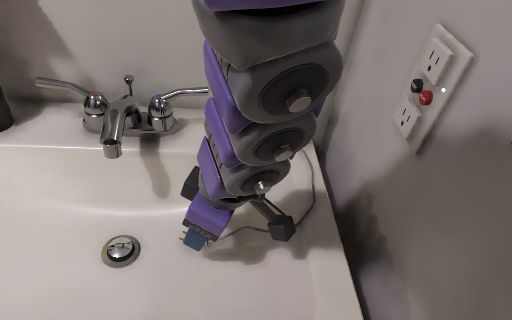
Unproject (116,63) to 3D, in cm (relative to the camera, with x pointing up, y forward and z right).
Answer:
(16.6, 60.4, -24.0)

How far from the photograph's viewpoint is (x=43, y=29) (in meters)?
0.556

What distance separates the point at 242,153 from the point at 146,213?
1.300 feet

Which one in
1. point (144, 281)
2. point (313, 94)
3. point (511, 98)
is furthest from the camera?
point (144, 281)

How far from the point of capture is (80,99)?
64.7cm

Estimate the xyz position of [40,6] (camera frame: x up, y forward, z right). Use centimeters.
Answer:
(23.3, 53.2, -32.7)

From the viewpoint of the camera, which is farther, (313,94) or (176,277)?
(176,277)

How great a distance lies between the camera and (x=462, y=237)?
1.079 feet

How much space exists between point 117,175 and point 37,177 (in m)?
0.128

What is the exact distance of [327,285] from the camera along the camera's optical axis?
44.0 cm

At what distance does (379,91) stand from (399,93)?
56mm

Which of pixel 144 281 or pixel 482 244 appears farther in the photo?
pixel 144 281

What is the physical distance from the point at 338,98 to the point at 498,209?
0.410 m

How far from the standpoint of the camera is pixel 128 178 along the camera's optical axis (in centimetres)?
60.4

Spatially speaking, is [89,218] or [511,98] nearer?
[511,98]

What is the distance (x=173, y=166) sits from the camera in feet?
1.969

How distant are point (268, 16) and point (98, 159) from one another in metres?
0.494

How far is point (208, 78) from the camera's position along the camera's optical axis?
0.277 metres

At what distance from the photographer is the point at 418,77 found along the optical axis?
39.7 cm

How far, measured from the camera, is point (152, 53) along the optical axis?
0.596 m

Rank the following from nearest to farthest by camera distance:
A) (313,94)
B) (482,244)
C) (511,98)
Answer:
(313,94)
(511,98)
(482,244)

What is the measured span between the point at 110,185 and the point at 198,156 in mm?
290

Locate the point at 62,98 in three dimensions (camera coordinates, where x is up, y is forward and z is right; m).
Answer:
(0.113, 0.643, -0.354)
